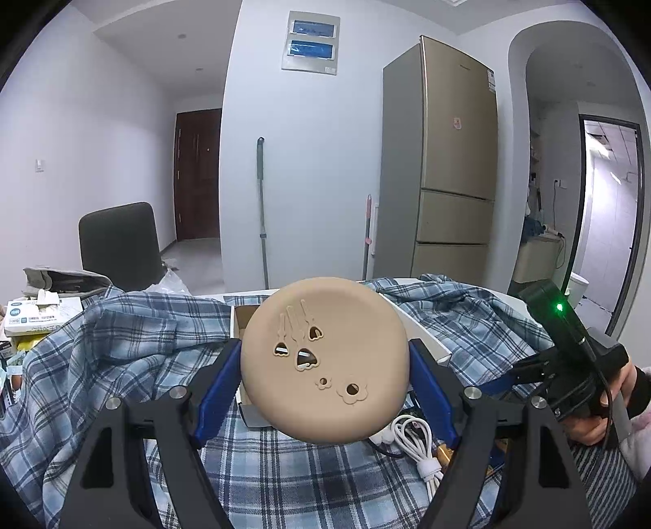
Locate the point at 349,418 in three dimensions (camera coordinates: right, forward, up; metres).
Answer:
(0.009, 0.084, -0.055)

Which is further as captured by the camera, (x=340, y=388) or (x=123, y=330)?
(x=123, y=330)

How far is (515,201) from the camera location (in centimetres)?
123.4

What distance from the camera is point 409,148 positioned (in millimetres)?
1068

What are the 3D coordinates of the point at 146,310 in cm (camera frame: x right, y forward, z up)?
(-22.8, 25.7, -4.5)

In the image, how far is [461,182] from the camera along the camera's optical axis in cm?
102.6

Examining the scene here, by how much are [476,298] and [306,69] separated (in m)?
1.47

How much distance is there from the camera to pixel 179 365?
0.26 m

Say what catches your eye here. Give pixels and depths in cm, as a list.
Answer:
- open cardboard box [423, 330]: 31.3 cm
- mop [262, 212]: 133.9 cm
- fridge [447, 162]: 97.5 cm
- dark chair [118, 240]: 71.0 cm

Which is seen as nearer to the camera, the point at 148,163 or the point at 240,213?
the point at 240,213

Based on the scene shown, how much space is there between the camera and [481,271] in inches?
49.86

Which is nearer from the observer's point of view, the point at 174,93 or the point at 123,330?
the point at 123,330

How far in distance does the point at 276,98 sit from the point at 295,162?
41.1 cm

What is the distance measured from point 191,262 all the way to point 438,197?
9.445 ft

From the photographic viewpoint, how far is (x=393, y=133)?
3.940 ft

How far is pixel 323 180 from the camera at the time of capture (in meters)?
1.37

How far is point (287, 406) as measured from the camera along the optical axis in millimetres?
87

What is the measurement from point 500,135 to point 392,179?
2.846ft
